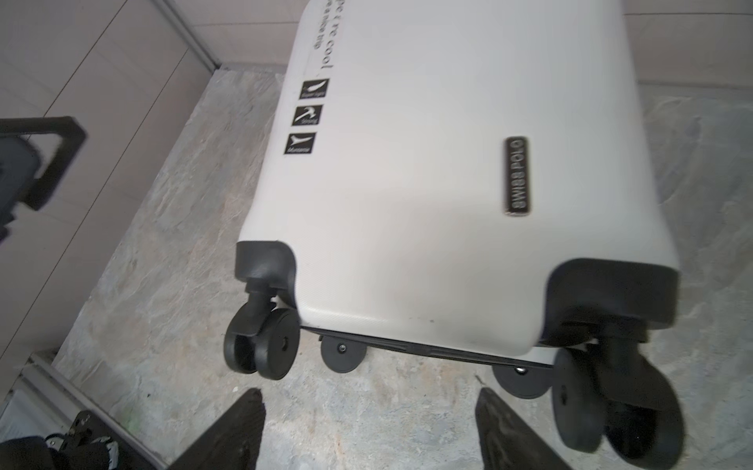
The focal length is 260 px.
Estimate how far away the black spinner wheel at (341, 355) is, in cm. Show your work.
True size ≈ 5.4 cm
Edges: (321, 351), (362, 360)
Size in the image = √((362 − 321)² + (360 − 351)²) = 42 px
Distance from the camera = focal length × true size / size in the image = 260 × 5.4 / 42 = 33.4 cm
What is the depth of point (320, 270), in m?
0.192
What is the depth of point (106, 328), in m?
0.521
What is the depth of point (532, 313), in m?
0.150
